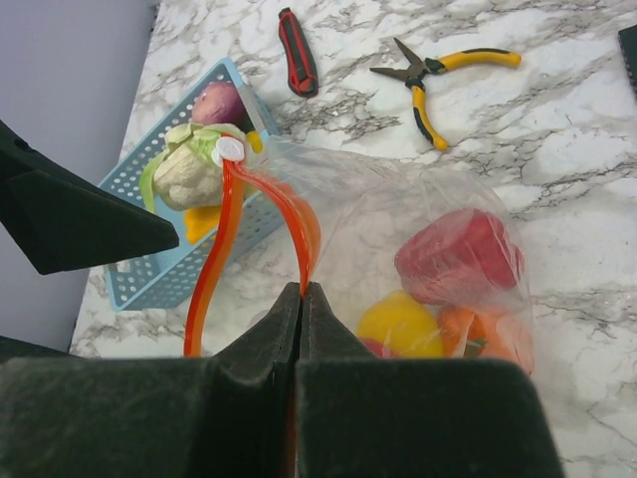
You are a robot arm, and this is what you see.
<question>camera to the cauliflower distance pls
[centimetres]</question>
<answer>about 38.5cm</answer>
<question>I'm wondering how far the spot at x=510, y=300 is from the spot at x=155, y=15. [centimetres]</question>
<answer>about 88.7cm</answer>
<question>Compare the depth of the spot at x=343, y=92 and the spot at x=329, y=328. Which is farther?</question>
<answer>the spot at x=343, y=92</answer>
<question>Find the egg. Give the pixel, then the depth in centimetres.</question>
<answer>This image doesn't seem to have an egg in it.</answer>
